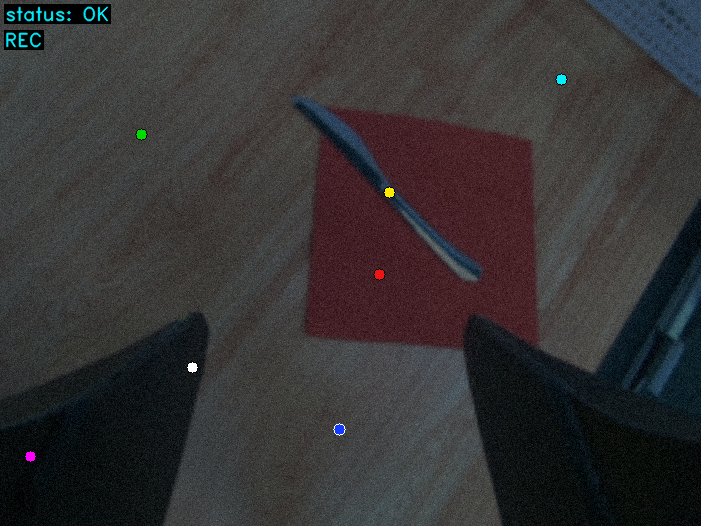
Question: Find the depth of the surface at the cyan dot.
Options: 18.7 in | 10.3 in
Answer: 18.7 in

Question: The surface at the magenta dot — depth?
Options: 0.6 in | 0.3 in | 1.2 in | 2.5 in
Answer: 2.5 in

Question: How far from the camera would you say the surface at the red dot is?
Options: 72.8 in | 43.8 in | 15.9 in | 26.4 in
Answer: 15.9 in

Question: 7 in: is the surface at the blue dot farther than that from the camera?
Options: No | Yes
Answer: Yes

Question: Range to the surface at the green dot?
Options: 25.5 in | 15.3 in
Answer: 15.3 in

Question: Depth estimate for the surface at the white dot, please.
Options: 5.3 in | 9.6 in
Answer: 5.3 in

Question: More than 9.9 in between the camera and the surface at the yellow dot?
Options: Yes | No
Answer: Yes

